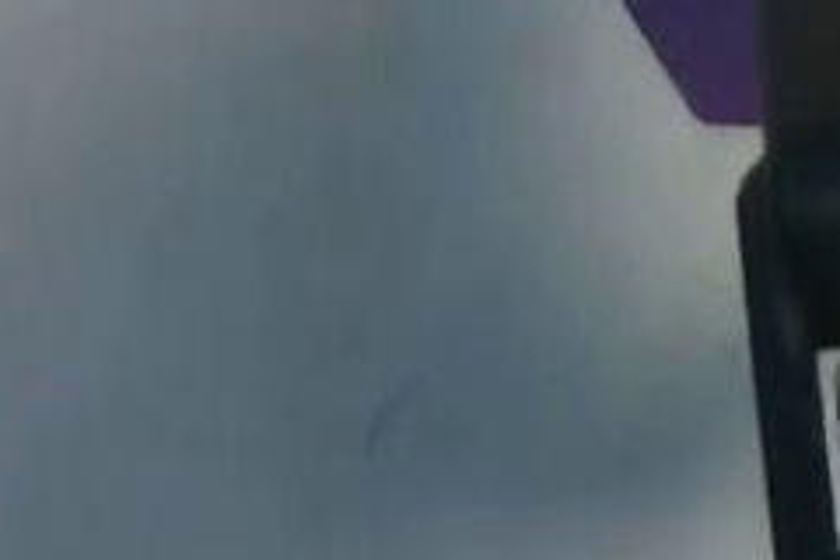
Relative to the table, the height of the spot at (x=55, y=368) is 0.0cm.
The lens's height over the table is 24.5cm.
